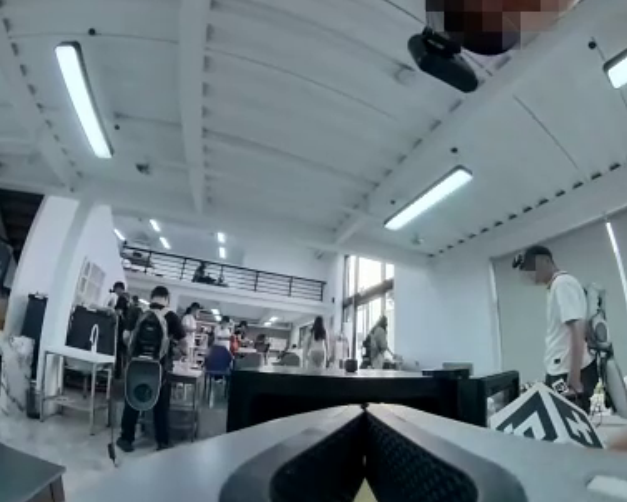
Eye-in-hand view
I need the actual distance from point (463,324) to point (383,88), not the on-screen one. About 347 centimeters.
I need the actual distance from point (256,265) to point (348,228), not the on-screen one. About 241 centimeters.
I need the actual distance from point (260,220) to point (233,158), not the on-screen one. About 106 centimeters.
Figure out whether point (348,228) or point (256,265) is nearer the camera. Point (348,228) is closest.
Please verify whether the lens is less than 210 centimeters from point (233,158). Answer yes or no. no
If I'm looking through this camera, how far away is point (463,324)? Close to 336 centimeters.
